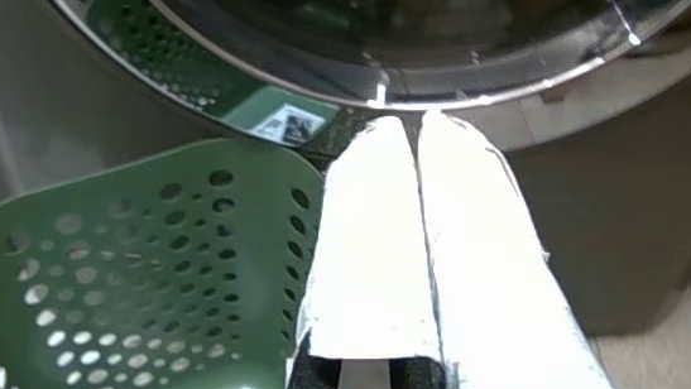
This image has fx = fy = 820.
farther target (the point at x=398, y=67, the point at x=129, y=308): The point at x=129, y=308.
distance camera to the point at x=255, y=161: 0.61 m.
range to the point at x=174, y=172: 0.60 m.
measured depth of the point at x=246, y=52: 0.54 m.
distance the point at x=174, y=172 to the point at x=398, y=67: 0.18 m.
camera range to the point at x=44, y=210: 0.57 m.
